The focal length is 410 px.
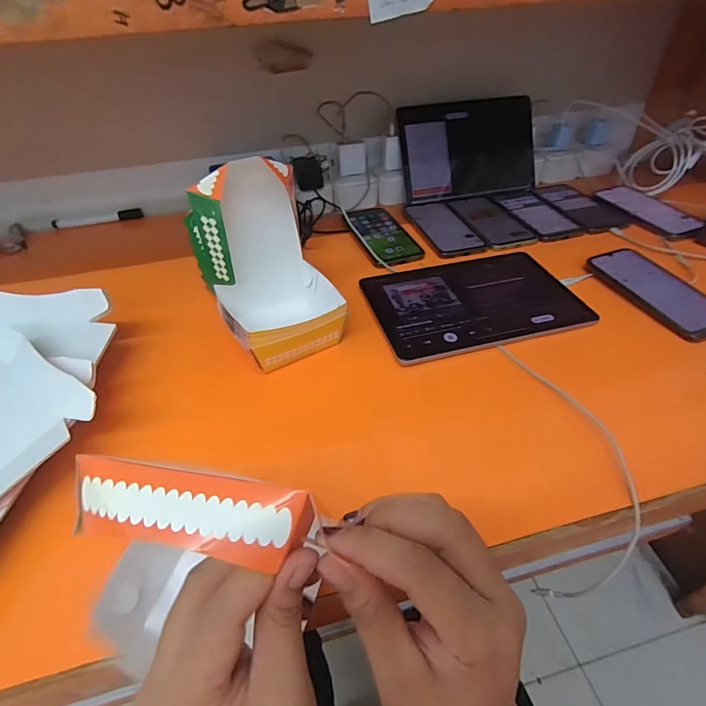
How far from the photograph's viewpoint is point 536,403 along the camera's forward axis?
39.5cm

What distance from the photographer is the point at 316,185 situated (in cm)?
69.3

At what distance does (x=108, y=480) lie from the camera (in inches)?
7.16

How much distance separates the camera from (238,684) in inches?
6.39

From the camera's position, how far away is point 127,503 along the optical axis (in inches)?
6.96

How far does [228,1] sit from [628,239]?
60.2cm

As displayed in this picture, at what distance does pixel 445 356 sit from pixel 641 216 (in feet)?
1.627

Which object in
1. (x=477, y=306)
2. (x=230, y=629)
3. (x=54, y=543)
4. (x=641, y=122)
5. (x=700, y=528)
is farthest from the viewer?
(x=700, y=528)

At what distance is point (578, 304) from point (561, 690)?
0.873 m

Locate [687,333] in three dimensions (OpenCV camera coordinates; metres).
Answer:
(0.375, -0.022, 0.462)

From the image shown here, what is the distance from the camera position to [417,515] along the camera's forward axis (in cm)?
18.0

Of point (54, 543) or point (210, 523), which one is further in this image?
point (54, 543)

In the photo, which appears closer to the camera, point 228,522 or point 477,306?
point 228,522

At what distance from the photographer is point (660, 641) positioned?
936mm

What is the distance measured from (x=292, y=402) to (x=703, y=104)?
3.038 feet

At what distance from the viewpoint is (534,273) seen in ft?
1.812

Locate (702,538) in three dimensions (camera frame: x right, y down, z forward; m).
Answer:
(0.800, 0.423, 0.942)

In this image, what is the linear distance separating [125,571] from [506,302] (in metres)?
0.458

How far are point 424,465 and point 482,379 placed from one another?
0.349 ft

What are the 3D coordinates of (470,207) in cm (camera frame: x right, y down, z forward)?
(19.5, -24.2, 68.5)

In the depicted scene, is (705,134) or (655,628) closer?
(705,134)

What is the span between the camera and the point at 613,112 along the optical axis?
790mm

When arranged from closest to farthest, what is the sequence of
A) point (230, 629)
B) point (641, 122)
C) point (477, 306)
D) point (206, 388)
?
1. point (230, 629)
2. point (206, 388)
3. point (477, 306)
4. point (641, 122)
